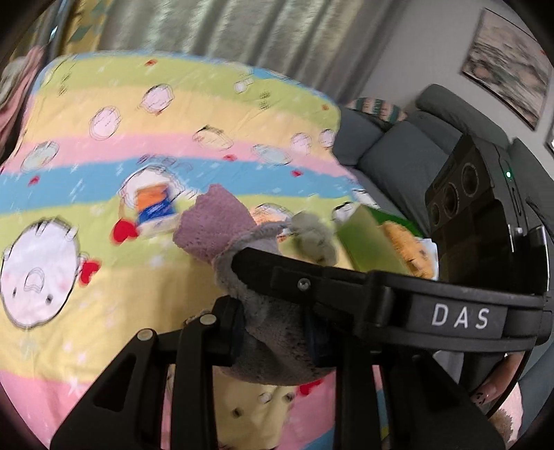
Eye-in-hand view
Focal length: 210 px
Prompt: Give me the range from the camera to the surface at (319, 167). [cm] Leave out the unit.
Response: 59.4

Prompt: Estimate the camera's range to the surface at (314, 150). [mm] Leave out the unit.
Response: 680

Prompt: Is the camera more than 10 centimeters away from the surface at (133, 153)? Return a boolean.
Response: True

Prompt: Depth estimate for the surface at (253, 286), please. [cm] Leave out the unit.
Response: 9.0

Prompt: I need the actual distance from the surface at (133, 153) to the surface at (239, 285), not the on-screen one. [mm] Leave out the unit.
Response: 381

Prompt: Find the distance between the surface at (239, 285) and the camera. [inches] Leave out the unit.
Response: 3.7

